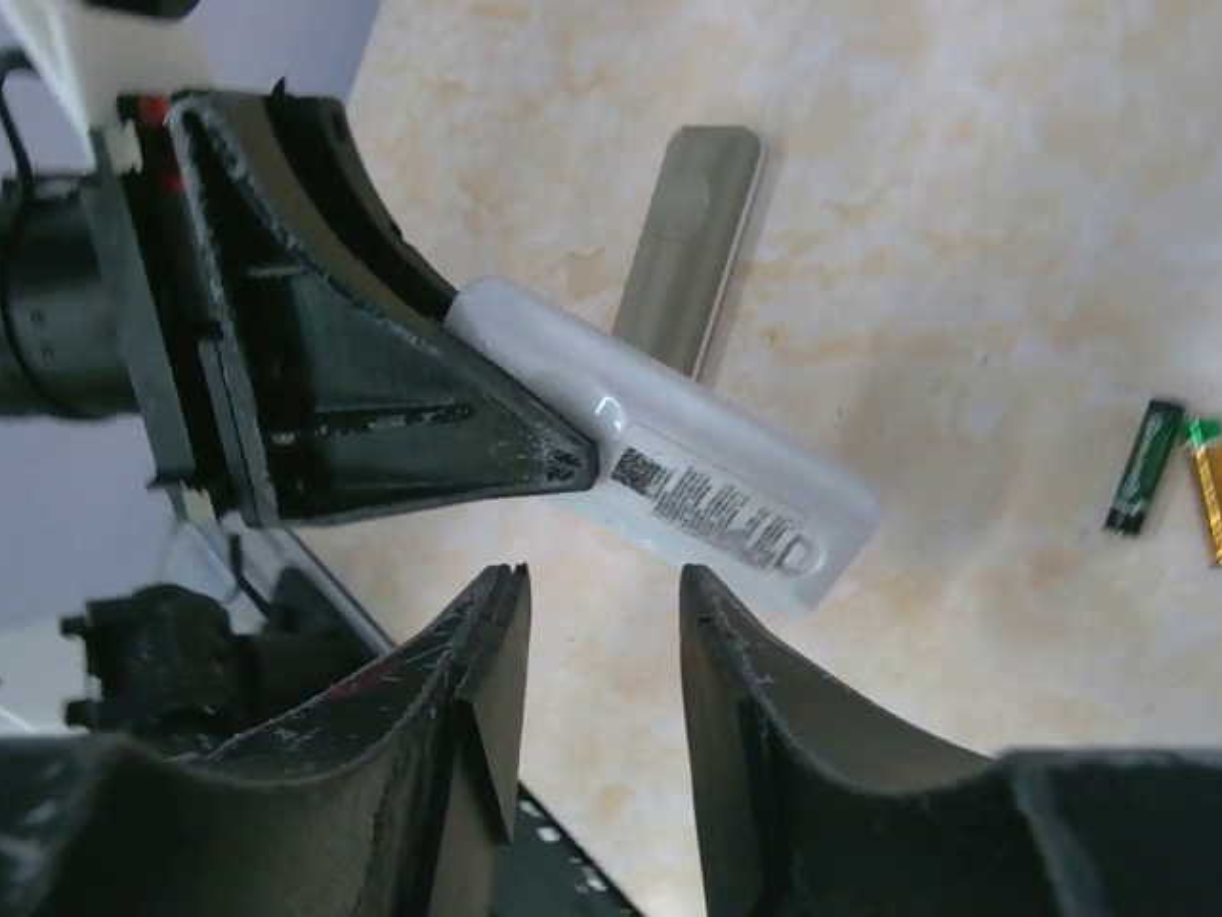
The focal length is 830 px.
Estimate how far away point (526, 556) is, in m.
0.43
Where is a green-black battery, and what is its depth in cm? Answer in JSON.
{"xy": [1163, 419], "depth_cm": 24.5}
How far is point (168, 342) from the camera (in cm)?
18.4
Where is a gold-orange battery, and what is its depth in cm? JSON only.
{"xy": [1207, 444], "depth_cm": 23.7}
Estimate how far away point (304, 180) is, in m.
0.21
